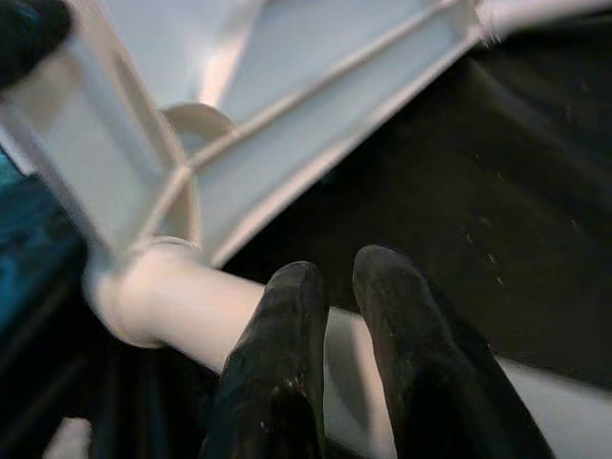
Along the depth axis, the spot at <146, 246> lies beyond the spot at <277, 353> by 0.09 m.
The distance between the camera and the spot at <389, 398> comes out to 0.06 m.
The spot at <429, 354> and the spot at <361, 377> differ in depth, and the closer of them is the spot at <429, 354>.
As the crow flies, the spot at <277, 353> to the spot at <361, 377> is 0.04 m.
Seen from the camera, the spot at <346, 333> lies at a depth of 0.10 m.
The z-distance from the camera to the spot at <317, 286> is 0.08 m.
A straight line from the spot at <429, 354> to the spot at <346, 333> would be 0.04 m long.
